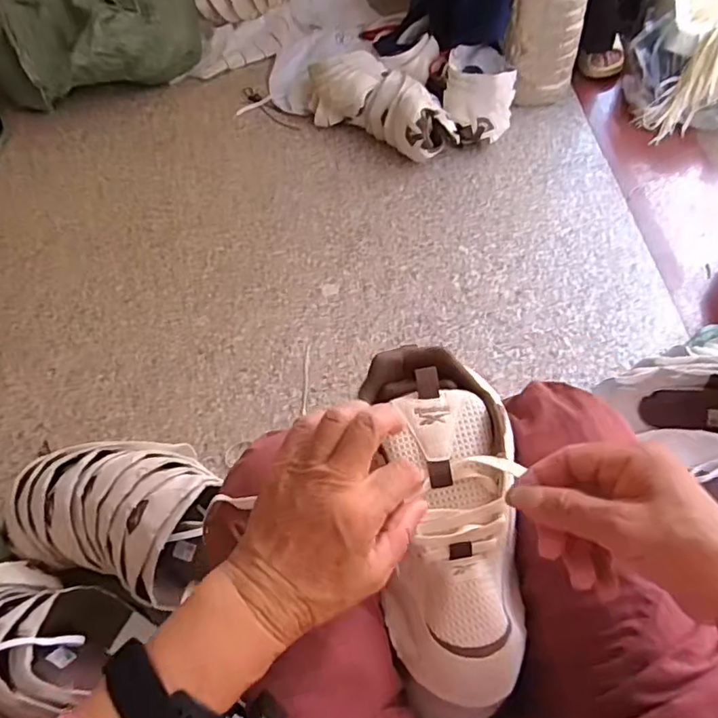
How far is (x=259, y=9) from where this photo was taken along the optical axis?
1.536m

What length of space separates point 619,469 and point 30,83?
1.539 m

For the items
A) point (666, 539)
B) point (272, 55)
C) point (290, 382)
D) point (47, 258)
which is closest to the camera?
point (666, 539)

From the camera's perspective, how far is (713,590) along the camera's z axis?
250 mm

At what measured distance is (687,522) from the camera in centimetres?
26.0

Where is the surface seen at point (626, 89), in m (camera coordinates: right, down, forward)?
(0.632, -0.635, 1.269)

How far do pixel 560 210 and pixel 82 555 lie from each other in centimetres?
106.1

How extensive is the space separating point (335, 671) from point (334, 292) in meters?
0.786

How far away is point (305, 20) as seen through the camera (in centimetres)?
155.8

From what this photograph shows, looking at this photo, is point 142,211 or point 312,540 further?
point 142,211

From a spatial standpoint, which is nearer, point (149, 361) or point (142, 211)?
point (149, 361)

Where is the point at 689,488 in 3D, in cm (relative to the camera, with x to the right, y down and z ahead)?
(16.7, 6.5, 27.2)

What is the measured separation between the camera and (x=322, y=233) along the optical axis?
1.124m

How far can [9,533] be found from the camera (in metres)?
0.747

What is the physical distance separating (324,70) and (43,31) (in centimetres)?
75.5

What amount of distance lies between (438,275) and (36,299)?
31.34 inches

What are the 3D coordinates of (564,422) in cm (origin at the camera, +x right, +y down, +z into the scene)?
(15.4, 4.8, 40.3)

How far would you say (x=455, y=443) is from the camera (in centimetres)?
37.0

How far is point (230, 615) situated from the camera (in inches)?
10.99

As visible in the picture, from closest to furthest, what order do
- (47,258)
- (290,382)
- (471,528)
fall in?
(471,528)
(290,382)
(47,258)

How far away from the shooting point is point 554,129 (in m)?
1.265

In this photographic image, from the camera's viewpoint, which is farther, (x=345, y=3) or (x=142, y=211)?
(x=345, y=3)

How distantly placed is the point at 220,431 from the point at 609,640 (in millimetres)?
691
